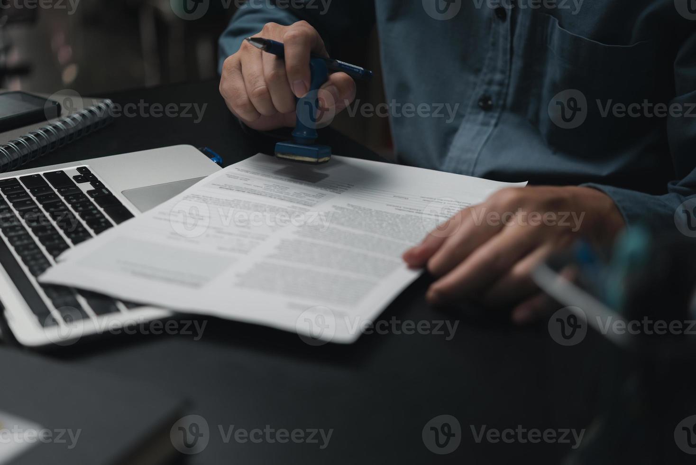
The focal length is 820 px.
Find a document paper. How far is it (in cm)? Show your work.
Position in the image: (276, 244)
Edge pixels: (42, 279), (523, 185)
Span in the image = √((523 − 42)² + (279 − 185)²) = 490 px
True span ≈ 35.3 cm
Distance = focal length × true span ÷ span in the image = 820 × 35.3 ÷ 490 = 59.1 cm
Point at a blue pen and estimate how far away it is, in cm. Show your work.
Position in the image: (329, 62)
Edge pixels: (245, 40), (371, 76)
Span in the image = √((371 − 245)² + (76 − 40)²) = 131 px
True span ≈ 11.9 cm
Distance = focal length × true span ÷ span in the image = 820 × 11.9 ÷ 131 = 74.5 cm
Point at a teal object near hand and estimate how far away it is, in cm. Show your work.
Position in the image: (307, 122)
Edge pixels: (300, 162), (320, 60)
Span in the image = √((320 − 300)² + (162 − 60)²) = 104 px
True span ≈ 9.6 cm
Distance = focal length × true span ÷ span in the image = 820 × 9.6 ÷ 104 = 75.7 cm
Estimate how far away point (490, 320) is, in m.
0.547
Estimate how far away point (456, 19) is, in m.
0.906
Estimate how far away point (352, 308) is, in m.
0.531
